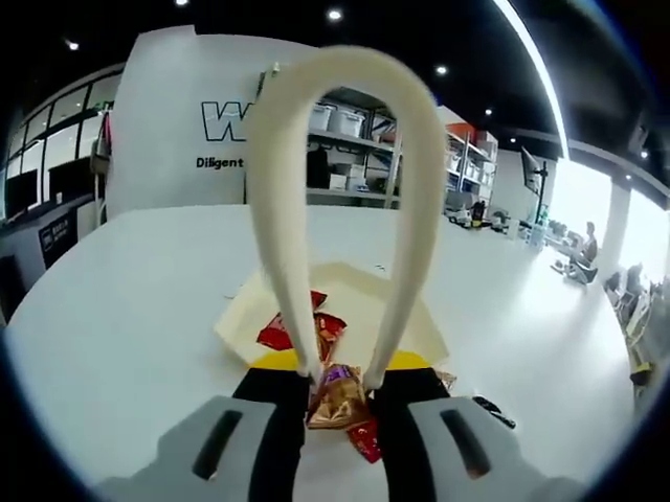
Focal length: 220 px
1. Tell me the distance from the viewpoint to the spot at pixel [438, 283]. Use cm. No need to be exact.
Roughly 35 cm.
2. How far is the spot at pixel [391, 156] from where the picture was taken? Use cm. No need to be exact.
Close to 264 cm.
3. 600 cm — is the spot at pixel [381, 161] closer than that to the camera?
Yes
4. How much distance separates the camera from the spot at pixel [486, 334]? Use cm. No need to be exact.
That's 23 cm.
5. Guess how far the spot at pixel [530, 254] is from the lens. Use cm. No need to be exact.
Approximately 70 cm.
6. Depth check: is the spot at pixel [381, 220] in front of the spot at pixel [459, 186] from the camera's point of view?
Yes
7. Estimate, in the real 3D scene, the distance from the spot at pixel [391, 156] to the spot at pixel [438, 283]. Use cm. No need to be exact.
approx 268 cm
8. Quick check: how far is the spot at pixel [381, 220] from the spot at pixel [530, 254]? Use cm. No need to be exact.
About 70 cm.
